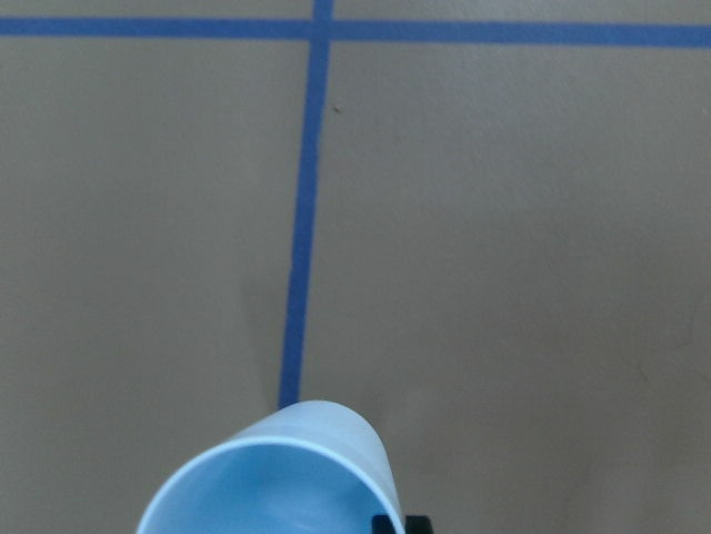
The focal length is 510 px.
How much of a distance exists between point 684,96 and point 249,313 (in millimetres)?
221

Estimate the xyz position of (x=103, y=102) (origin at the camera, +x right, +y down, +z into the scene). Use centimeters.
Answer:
(-13.0, -8.4, 26.4)

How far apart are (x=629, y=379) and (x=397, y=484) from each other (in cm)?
11.3

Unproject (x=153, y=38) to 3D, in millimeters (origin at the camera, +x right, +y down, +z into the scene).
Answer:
(-103, -116, 262)

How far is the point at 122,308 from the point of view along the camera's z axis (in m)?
0.26

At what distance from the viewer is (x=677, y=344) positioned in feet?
0.73

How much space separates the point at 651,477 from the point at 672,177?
131mm

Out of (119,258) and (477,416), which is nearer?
(477,416)

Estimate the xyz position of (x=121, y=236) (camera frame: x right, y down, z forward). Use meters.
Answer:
(-0.119, -0.015, 0.261)

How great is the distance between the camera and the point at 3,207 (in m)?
0.27

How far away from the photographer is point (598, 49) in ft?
0.76

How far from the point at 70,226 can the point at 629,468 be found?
0.956 feet

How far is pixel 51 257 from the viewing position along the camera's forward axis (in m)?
0.27

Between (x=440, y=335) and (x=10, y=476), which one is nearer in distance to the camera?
(x=440, y=335)

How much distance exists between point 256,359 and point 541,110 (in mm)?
177

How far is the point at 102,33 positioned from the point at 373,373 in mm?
223

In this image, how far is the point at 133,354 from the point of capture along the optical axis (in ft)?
0.84

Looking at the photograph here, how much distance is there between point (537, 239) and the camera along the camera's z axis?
0.23 meters

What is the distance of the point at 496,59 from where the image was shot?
237mm

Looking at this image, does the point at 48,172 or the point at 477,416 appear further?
the point at 48,172

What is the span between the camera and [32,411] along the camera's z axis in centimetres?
26.4
